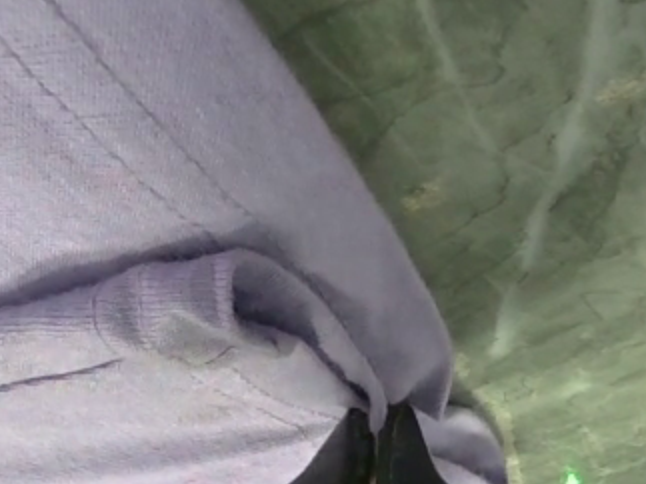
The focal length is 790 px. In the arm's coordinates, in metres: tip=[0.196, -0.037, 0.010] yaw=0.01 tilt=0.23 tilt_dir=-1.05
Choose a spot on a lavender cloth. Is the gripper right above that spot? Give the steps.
Lavender cloth: pixel (83, 279)
Spot straight below the gripper: (378, 412)
Error right in the picture ≈ -0.033 m
Error up in the picture ≈ 0.059 m
Picture right, in the arm's axes = (cos(yaw), sin(yaw)) = (cos(0.01), sin(0.01)) = (1.000, 0.010)
Picture up, in the arm's axes = (-sin(yaw), cos(yaw)) = (-0.010, 1.000)
Move = error right × picture right + error up × picture up = -0.033 × (1.000, 0.010) + 0.059 × (-0.010, 1.000) = (-0.034, 0.059) m
New position = tip + move = (0.196, -0.037) + (-0.034, 0.059) = (0.162, 0.022) m
Distance to move = √((-0.034)² + 0.059²) = 0.068 m
Lined up (within 0.02 m)? 0.068 ≥ 0.02, so no
